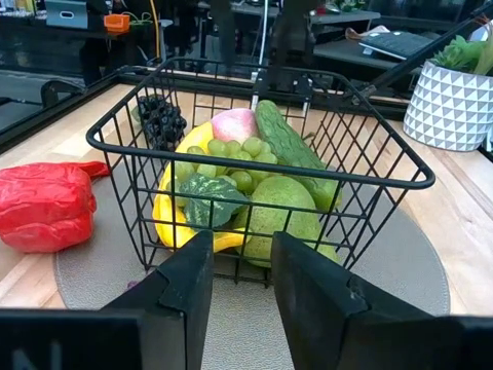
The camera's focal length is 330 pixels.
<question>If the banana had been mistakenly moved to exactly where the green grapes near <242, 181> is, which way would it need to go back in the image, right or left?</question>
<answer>Left.</answer>
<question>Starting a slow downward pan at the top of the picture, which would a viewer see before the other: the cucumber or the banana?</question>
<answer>The cucumber.</answer>
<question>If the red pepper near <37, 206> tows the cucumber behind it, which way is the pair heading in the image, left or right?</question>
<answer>Left.</answer>
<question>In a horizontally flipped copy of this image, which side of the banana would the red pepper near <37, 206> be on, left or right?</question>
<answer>Right.</answer>
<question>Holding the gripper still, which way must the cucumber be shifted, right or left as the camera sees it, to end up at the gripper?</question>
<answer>Left.</answer>
